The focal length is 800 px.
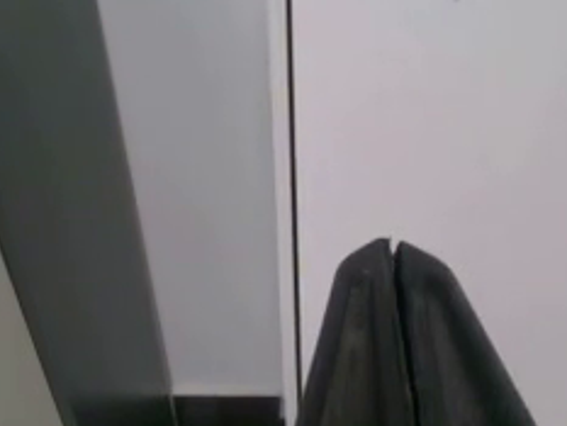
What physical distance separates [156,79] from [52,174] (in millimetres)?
185

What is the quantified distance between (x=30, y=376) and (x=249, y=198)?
1.000 feet

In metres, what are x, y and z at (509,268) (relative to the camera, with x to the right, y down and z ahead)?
(0.149, 0.037, 0.513)

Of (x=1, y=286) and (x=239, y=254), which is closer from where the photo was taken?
(x=1, y=286)

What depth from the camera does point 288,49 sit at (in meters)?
0.427

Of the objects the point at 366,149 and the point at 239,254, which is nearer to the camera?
the point at 366,149

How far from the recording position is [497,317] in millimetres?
537

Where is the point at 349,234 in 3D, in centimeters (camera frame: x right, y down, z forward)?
(4.2, 1.5, 49.9)

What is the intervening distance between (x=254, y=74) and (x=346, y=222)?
285 millimetres

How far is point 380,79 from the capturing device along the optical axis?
43.6cm

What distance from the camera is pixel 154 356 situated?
35.90 inches

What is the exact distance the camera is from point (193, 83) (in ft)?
2.468

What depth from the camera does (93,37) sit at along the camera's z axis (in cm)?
69.5

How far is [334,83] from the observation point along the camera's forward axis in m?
0.439

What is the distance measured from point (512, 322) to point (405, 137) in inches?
6.78

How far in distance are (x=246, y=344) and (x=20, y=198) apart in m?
0.466

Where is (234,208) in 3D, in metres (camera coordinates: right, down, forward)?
(-0.049, -0.003, 0.832)

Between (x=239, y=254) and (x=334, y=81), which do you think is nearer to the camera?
(x=334, y=81)

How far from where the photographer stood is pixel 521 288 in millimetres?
523

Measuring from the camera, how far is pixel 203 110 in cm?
76.7

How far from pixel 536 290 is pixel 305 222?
16.6 cm
